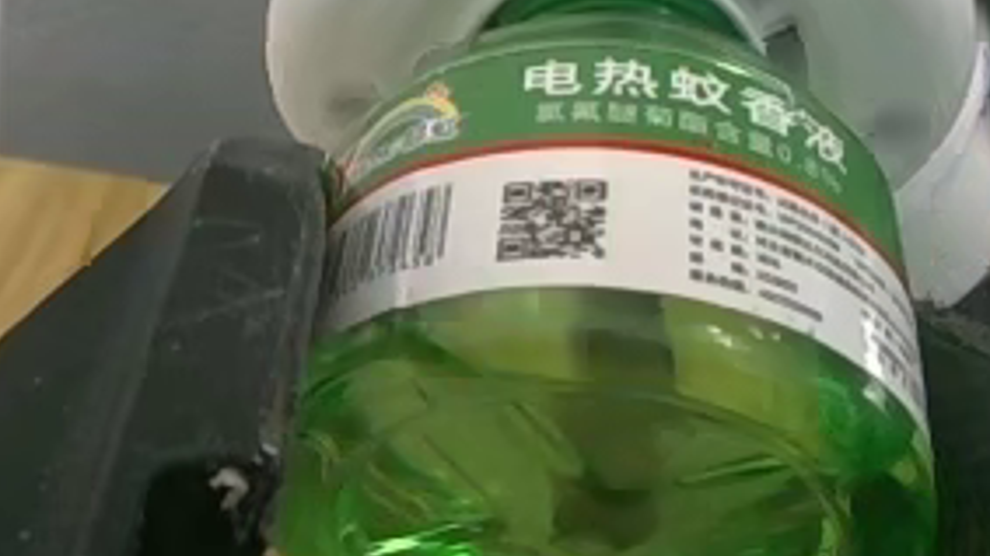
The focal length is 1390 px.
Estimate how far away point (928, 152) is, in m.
0.113
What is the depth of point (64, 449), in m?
0.065
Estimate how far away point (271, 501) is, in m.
0.065
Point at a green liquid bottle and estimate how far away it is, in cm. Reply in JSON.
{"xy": [673, 452], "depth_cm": 7.7}
